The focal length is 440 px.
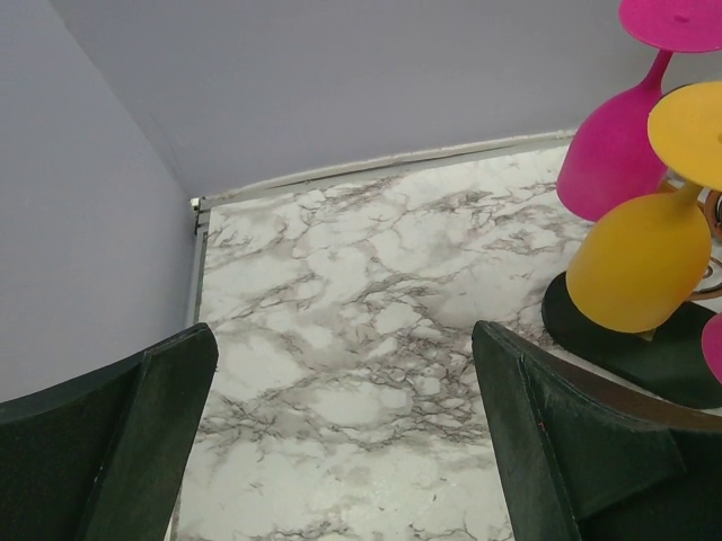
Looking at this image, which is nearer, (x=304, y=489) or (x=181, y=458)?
(x=181, y=458)

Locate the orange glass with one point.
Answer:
[634,263]

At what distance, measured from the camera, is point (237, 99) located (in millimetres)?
613

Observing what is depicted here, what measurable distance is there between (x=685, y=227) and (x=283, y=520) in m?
0.440

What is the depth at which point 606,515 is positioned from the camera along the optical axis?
0.233 ft

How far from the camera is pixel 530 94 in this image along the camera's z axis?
0.653m

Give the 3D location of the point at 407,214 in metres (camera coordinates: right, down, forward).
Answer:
(0.063, -0.091, 0.650)

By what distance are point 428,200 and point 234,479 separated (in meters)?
0.449

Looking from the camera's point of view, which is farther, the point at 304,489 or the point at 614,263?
the point at 304,489

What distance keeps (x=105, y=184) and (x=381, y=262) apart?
354 mm

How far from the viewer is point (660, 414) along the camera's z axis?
7.1cm

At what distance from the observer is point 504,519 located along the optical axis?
429 mm

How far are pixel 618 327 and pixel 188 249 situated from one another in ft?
1.981

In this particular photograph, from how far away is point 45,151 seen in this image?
0.428m

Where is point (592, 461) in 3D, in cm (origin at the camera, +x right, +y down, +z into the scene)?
(3.8, 3.1, 7.4)

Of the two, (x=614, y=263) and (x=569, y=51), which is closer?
(x=614, y=263)

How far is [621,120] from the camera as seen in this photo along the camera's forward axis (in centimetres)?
33.1

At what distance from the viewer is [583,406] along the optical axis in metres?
0.077
